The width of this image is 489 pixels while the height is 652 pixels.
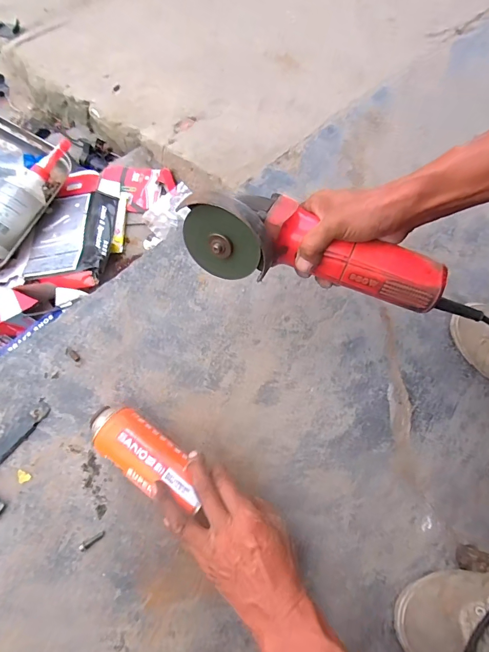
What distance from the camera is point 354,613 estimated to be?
16.64 inches

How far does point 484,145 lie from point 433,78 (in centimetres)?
61.0

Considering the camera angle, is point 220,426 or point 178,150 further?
point 178,150

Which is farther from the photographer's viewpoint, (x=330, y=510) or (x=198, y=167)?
(x=198, y=167)

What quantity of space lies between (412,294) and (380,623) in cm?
36.5

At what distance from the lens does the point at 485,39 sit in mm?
837

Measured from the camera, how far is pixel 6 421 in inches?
19.04

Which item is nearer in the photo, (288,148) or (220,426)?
(220,426)

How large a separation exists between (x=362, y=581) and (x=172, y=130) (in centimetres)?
82.3

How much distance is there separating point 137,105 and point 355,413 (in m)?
0.84

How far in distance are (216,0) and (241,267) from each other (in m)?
1.17

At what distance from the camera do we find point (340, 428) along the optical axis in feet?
1.62

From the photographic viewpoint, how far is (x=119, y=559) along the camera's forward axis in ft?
1.43

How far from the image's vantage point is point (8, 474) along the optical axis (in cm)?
46.0

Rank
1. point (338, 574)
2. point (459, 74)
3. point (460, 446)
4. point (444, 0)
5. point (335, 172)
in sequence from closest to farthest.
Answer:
1. point (338, 574)
2. point (460, 446)
3. point (335, 172)
4. point (459, 74)
5. point (444, 0)

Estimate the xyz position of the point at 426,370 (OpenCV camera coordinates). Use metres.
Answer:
(0.255, 0.062, 0.530)

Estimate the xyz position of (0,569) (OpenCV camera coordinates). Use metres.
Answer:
(-0.275, 0.274, 0.426)

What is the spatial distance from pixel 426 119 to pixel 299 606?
81.8 centimetres

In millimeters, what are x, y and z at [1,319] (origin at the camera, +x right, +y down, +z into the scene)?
(-374, -10, 582)

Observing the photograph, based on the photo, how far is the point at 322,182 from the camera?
0.66 metres

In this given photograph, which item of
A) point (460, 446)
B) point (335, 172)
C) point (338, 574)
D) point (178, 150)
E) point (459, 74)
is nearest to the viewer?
point (338, 574)

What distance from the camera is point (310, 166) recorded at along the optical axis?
666 millimetres

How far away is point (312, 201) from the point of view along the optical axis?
0.42 metres
